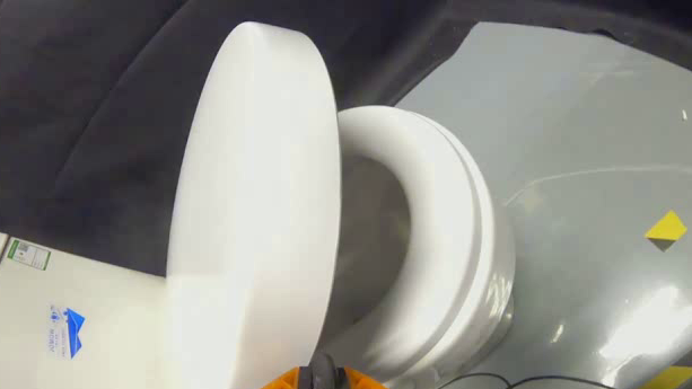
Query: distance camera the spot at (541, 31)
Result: 93.5 cm
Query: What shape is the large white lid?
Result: A long, rounded oval
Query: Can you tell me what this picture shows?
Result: A white toilet with its lid raised stands on a shiny grey floor, with dark fabric behind it and an orange-tipped gripper at the bottom edge.
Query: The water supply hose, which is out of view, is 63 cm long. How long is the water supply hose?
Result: 63 cm
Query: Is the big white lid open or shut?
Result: Open
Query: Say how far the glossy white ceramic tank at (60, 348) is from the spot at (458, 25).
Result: 146.4 cm
